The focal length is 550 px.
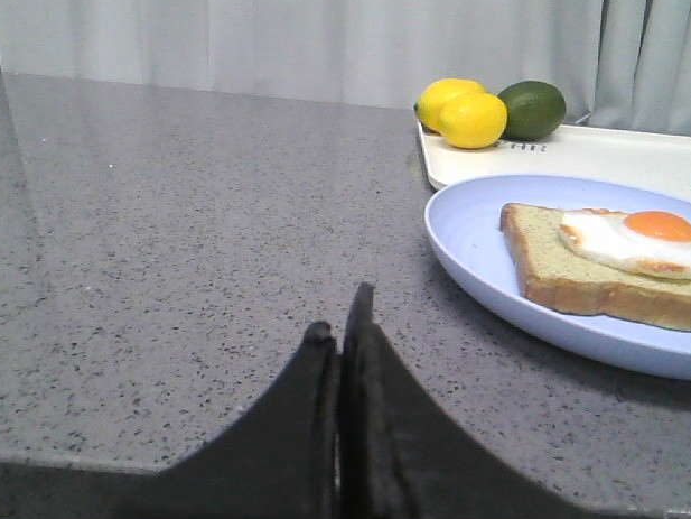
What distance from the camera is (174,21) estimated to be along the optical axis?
713 millimetres

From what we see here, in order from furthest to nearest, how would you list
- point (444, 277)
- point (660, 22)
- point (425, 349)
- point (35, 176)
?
point (660, 22) → point (35, 176) → point (444, 277) → point (425, 349)

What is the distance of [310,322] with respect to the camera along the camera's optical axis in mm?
274

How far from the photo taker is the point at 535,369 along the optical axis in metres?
0.252

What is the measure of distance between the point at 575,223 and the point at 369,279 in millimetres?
127

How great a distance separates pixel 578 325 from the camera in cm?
23.0

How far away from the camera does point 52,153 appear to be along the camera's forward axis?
47.5 centimetres

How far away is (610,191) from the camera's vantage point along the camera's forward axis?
40.9 cm

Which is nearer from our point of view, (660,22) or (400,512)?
(400,512)

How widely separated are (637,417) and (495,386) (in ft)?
0.187

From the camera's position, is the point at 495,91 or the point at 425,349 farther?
the point at 495,91

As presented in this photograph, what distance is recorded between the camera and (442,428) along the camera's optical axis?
79 millimetres

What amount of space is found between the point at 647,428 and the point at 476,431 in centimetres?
7.1

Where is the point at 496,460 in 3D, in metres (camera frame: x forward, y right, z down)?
(0.072, 0.019, 0.026)

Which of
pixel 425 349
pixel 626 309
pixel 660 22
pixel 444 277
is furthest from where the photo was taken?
pixel 660 22

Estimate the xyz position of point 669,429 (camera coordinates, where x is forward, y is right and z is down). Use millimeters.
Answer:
(223, 129, 68)

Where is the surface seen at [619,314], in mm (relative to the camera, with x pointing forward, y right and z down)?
(289, 143, 29)

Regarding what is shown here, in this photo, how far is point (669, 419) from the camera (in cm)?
22.8

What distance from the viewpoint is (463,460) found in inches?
2.77

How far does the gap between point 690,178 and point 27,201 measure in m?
0.584

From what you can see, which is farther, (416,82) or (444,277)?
(416,82)

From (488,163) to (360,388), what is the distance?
0.482 metres

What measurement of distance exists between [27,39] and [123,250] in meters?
0.577
